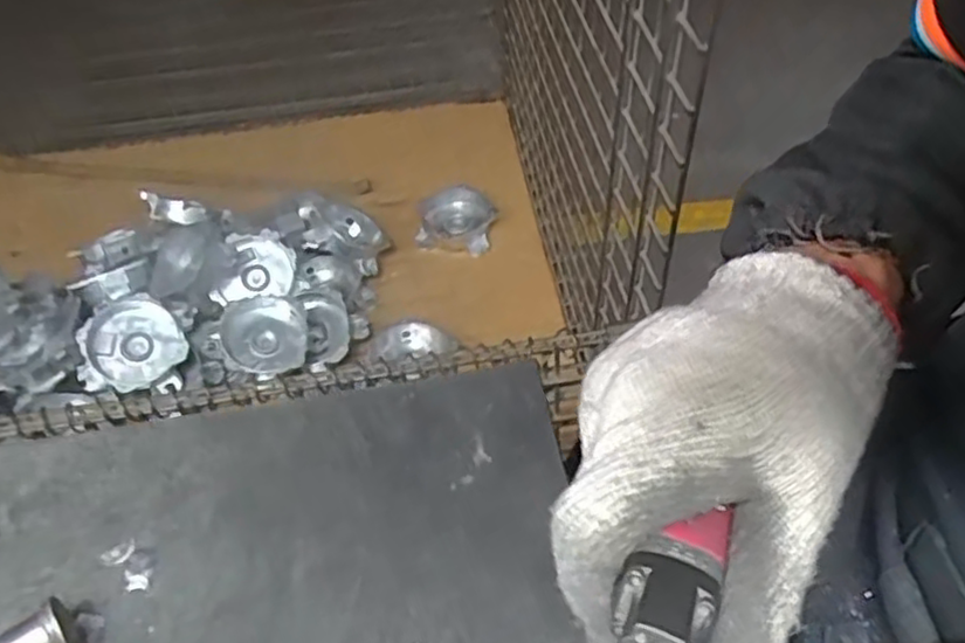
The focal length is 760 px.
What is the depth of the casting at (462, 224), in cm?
133.9
